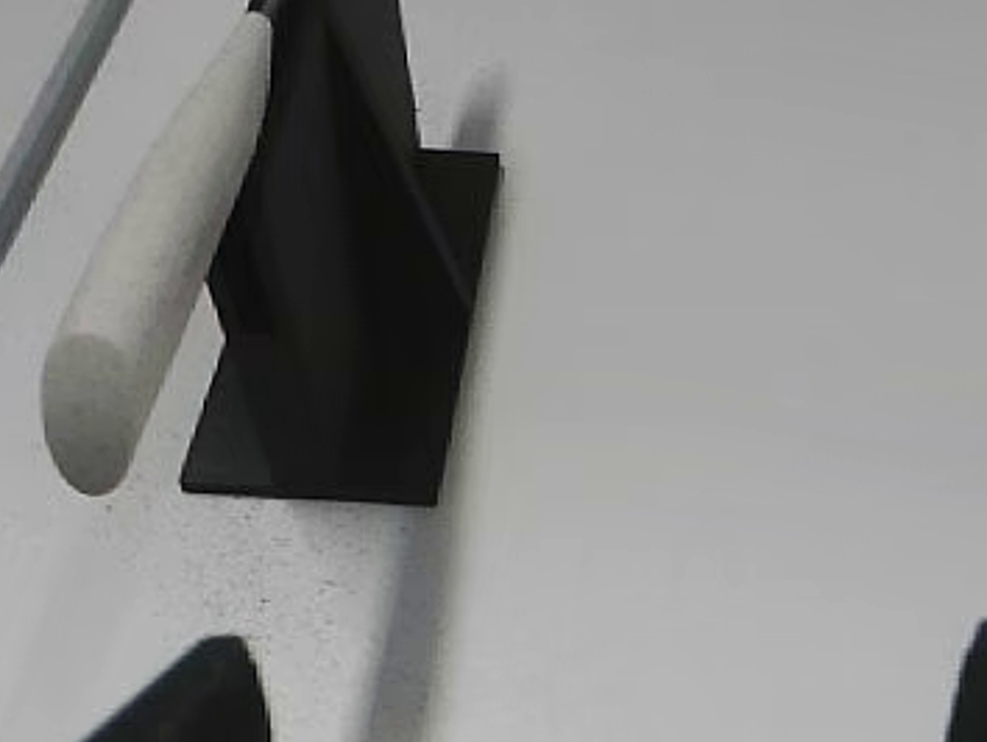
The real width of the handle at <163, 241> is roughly 2.1 centimetres.
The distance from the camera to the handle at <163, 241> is 27.5 centimetres.
